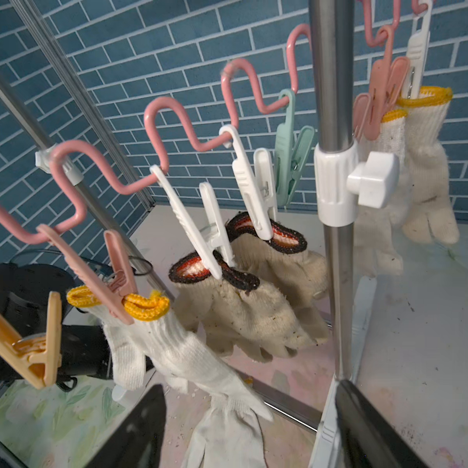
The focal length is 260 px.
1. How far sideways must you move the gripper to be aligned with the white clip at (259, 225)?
I need to move sideways to line up with the white clip at (259, 225), and the move is 0.010 metres to the right.
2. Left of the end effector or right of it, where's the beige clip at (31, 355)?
Compared with the jaws, the beige clip at (31, 355) is off to the left.
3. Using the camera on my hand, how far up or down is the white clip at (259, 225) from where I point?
In end-effector coordinates, the vertical delta from the gripper's pointing axis to the white clip at (259, 225) is 0.011 metres up.
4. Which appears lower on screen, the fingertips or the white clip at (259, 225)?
The fingertips are lower in the 2D image.
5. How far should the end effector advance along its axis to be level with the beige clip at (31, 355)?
Depth-wise, along the approach, the beige clip at (31, 355) lies in front of the fingers by 0.068 metres.
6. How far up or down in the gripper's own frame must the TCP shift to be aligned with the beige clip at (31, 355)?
The up/down offset of the beige clip at (31, 355) from the tool axis, in the gripper's own frame, is 0.061 metres down.
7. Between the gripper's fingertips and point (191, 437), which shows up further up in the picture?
The gripper's fingertips are further up in the picture.
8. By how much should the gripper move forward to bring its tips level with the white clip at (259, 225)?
The gripper's remaining advance to be level with the white clip at (259, 225) is 0.117 metres.
